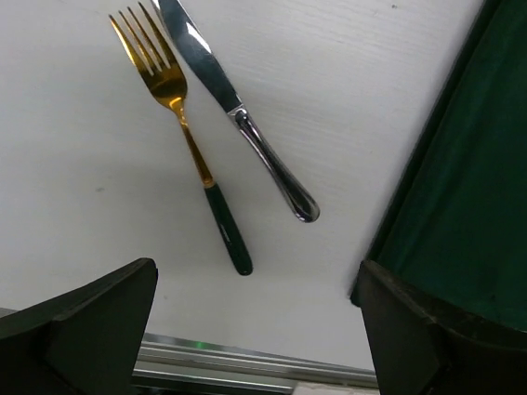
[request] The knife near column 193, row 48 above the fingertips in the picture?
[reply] Yes.
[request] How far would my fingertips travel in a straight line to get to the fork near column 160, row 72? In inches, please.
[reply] Approximately 5.5 inches.
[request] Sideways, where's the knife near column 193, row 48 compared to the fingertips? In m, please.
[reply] About 0.039 meters to the left.
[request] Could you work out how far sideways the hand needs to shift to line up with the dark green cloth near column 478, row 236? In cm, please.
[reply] About 16.7 centimeters to the right.
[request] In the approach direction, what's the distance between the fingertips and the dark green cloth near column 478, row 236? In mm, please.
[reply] 91 millimeters.
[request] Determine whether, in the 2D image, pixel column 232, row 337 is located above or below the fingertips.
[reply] Pixel column 232, row 337 appears below the fingertips in the 2D image.
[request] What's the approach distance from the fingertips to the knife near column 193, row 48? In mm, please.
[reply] About 132 millimeters, forward only.
